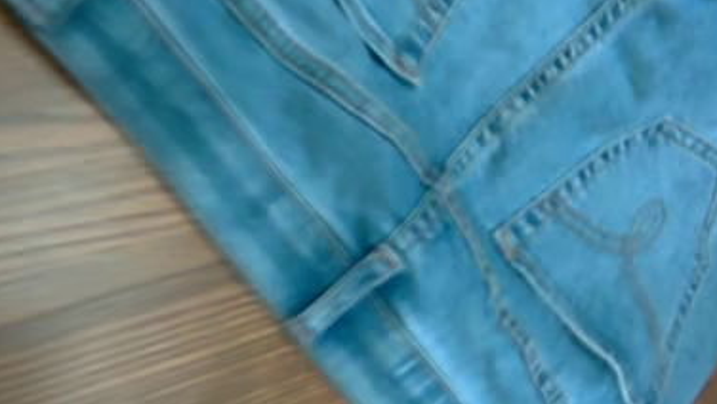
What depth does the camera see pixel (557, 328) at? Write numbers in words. thirty-four centimetres
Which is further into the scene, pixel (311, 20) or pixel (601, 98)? pixel (601, 98)
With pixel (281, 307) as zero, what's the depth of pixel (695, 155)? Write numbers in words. thirteen centimetres
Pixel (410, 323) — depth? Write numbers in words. twenty-nine centimetres
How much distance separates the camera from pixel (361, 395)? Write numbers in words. twenty-seven centimetres
